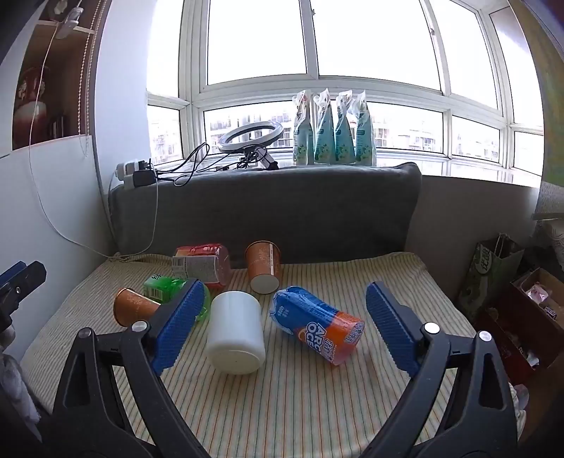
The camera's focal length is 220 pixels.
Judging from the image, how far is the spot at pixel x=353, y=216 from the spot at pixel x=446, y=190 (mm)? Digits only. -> 263
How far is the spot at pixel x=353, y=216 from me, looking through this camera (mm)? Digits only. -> 467
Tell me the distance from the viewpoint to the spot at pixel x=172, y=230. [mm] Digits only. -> 495
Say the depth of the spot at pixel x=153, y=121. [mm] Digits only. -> 846
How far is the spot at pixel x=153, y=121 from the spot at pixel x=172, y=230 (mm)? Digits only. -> 722
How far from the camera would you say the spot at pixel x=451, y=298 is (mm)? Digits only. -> 561
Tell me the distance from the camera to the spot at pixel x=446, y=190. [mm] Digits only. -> 429
